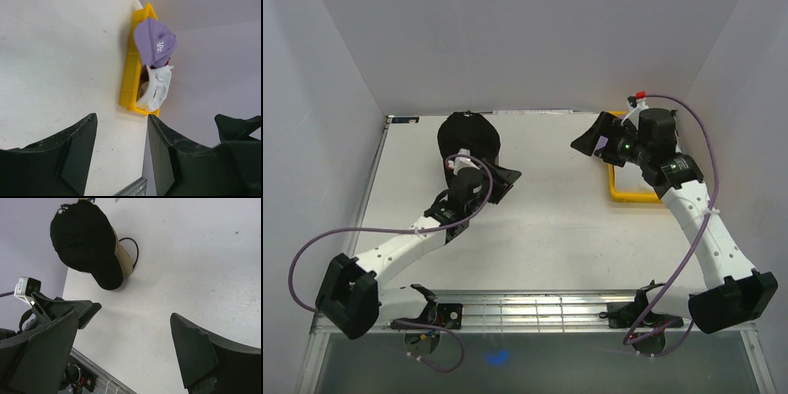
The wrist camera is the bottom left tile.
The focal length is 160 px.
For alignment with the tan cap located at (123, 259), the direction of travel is left.
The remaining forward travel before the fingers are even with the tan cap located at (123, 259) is 12.3 inches.
